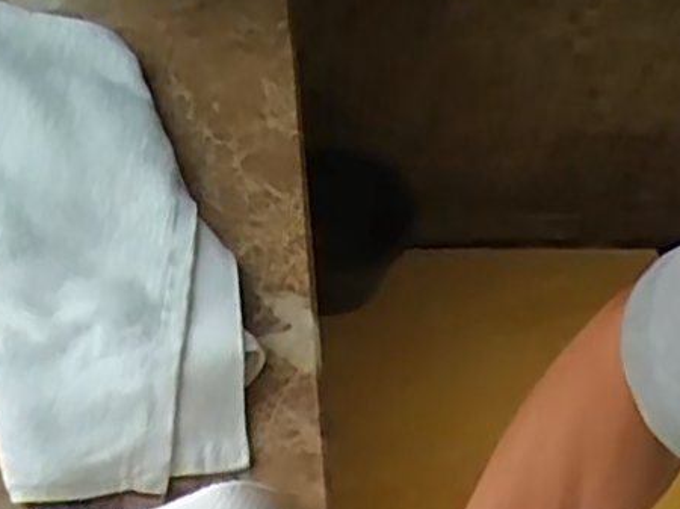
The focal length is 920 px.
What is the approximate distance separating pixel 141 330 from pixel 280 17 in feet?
1.02

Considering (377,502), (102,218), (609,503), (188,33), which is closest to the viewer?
(609,503)

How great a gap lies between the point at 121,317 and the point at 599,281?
1.08 m

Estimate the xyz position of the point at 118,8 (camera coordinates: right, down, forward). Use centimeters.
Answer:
(-16.8, -18.7, 70.9)

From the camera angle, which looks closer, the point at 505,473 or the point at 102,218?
the point at 505,473

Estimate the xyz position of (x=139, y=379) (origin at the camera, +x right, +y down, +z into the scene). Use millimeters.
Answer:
(-112, 71, 526)

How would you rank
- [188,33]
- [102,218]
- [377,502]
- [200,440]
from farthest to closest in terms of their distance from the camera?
[377,502] → [188,33] → [102,218] → [200,440]

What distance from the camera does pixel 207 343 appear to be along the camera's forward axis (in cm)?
54.0

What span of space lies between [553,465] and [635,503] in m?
0.04

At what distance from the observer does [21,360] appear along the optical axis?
1.741 ft

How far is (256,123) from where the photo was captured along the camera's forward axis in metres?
0.68

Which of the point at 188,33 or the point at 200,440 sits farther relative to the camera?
the point at 188,33

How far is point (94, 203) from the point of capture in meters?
0.59

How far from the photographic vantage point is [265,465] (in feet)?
1.73

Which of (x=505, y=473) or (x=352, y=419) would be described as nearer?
(x=505, y=473)

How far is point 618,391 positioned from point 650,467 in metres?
0.04

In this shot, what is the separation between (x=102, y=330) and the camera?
0.54 meters

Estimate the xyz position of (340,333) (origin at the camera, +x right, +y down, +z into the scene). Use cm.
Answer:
(0.2, 12.0, 140.5)

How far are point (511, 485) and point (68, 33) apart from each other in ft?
1.51

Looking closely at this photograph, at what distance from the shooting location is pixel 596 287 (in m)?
1.46

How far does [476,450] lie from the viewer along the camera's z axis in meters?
1.43

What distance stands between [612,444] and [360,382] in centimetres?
101.8

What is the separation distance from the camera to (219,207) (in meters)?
0.63
